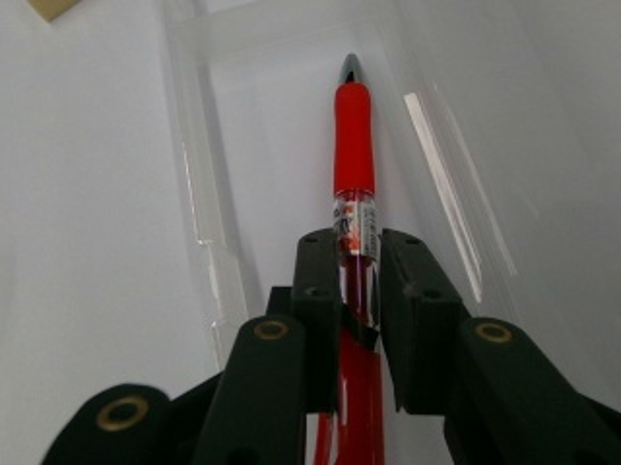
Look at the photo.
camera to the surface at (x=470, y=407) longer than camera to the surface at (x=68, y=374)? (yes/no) No
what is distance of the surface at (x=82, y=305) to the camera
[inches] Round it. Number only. 5
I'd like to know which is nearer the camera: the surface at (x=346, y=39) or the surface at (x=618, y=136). surface at (x=618, y=136)
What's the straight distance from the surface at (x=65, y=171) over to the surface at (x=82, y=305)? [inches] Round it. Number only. 2
